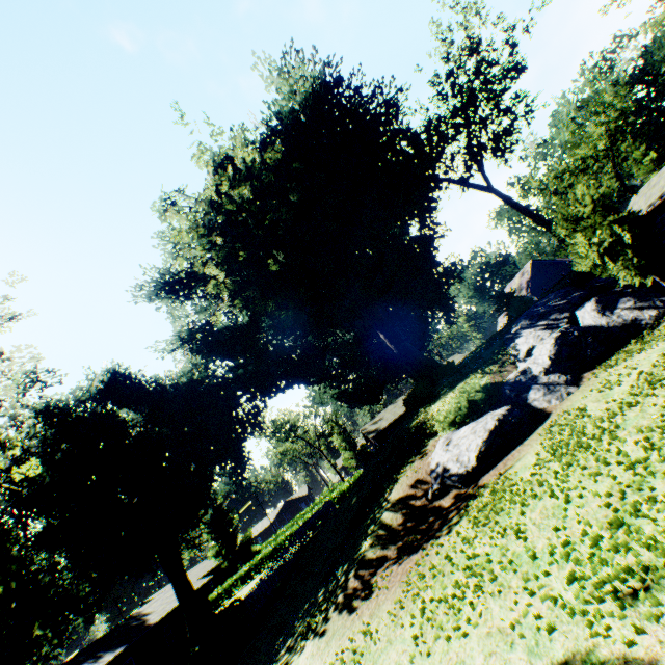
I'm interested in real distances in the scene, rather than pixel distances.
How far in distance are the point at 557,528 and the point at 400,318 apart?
1393 inches

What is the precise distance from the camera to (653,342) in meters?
9.89

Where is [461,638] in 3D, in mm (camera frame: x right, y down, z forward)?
(1863, 4407, 4789)

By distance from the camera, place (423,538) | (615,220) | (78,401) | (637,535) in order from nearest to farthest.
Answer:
(637,535) → (423,538) → (615,220) → (78,401)

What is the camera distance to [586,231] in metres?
10.1

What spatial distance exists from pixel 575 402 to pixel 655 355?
7.74 ft

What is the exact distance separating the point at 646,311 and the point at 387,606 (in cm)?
1288

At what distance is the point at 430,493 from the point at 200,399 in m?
28.5

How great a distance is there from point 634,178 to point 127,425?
10795 centimetres

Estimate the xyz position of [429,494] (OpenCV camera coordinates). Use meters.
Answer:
(3.31, 5.51, 11.34)

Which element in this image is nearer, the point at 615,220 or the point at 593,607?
the point at 593,607

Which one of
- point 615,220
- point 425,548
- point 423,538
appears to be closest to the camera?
point 425,548

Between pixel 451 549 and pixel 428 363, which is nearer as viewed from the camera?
pixel 451 549

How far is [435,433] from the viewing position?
1461cm

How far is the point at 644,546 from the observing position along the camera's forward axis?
384 cm

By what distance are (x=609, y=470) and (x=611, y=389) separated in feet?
14.6

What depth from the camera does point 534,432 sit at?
1056 cm

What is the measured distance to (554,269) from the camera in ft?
205

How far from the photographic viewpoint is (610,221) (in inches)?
386

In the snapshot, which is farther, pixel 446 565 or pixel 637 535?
pixel 446 565

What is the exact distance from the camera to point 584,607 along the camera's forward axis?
3.80 metres

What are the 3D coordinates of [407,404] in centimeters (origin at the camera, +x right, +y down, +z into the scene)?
(534, 512, 2358)

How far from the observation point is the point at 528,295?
61500 millimetres
